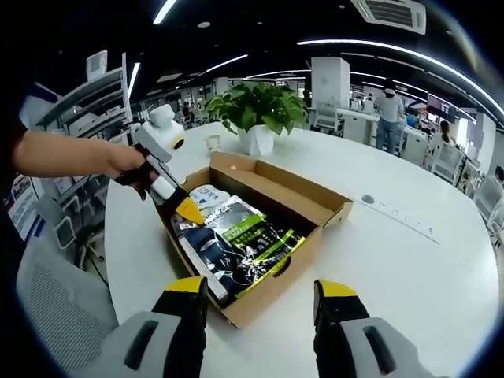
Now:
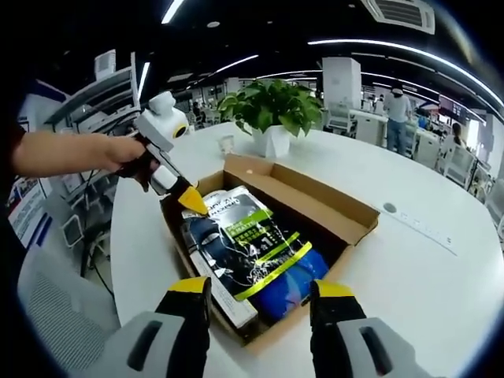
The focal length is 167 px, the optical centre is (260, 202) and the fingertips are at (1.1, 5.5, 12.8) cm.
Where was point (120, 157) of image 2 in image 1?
[122, 165]
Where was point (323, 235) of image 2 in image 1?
[299, 221]
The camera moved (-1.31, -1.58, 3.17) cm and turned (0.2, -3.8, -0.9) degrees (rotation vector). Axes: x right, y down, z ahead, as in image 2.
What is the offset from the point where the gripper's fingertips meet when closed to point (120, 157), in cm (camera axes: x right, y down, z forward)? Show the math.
Match in image 1: (122, 165)
Lens distortion: too large to triangulate
Depth ~ 17.5 cm
Right of the camera ~ -20.6 cm
Down from the camera ~ -6.7 cm
From the fingertips = (right, down, depth) - fingertips = (-20.6, -6.7, 17.5) - (1.1, 5.5, 12.8) = (-21.7, -12.2, 4.7) cm
Between the fingers? no
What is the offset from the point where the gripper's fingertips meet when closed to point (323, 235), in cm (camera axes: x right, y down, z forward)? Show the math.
Match in image 1: (299, 221)
Lens distortion: too large to triangulate
Depth ~ 19.3 cm
Right of the camera ~ 7.8 cm
Down from the camera ~ 4.0 cm
From the fingertips = (right, down, depth) - fingertips = (7.8, 4.0, 19.3) - (1.1, 5.5, 12.8) = (6.7, -1.5, 6.5) cm
Between the fingers? no
